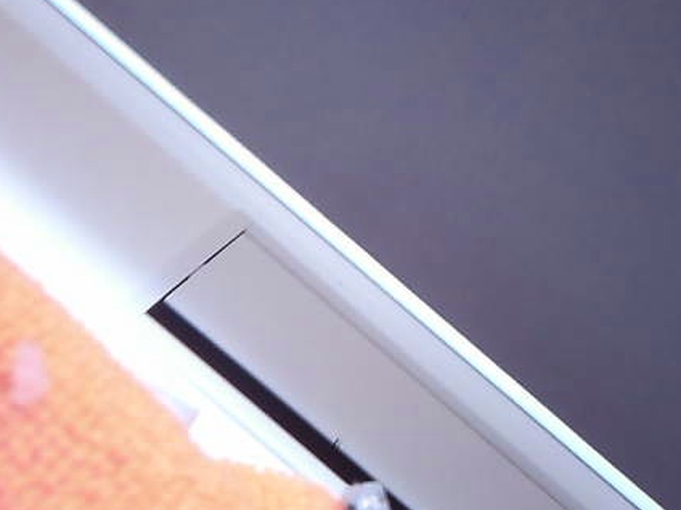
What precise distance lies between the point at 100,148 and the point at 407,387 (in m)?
0.234

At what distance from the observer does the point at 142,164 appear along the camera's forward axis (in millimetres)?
455

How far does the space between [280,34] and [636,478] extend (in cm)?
36.4

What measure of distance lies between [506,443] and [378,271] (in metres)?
0.139

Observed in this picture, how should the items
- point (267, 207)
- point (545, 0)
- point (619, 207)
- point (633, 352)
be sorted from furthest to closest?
point (267, 207), point (633, 352), point (619, 207), point (545, 0)

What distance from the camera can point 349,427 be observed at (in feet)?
1.357

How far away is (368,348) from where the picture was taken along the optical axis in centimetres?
45.7

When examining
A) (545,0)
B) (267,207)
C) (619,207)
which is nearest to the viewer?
(545,0)

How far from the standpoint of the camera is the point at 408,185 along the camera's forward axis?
43.8cm

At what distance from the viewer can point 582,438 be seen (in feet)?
1.569

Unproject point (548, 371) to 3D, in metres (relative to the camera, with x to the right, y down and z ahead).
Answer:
(0.133, 0.075, 0.462)

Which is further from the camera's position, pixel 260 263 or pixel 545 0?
pixel 260 263

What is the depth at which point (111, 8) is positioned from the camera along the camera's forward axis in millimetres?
466

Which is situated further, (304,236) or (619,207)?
(304,236)

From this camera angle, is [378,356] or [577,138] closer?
[577,138]

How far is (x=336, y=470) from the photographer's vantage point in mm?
392

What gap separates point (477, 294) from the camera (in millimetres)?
456

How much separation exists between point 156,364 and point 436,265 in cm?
17.9

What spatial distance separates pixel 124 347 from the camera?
37.3 cm

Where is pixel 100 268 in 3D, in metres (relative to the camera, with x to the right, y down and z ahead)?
(-0.124, 0.007, 0.395)

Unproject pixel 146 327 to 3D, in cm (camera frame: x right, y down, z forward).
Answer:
(-9.9, 3.7, 38.7)

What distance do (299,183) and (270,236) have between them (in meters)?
0.039

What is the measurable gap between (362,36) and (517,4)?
89 mm
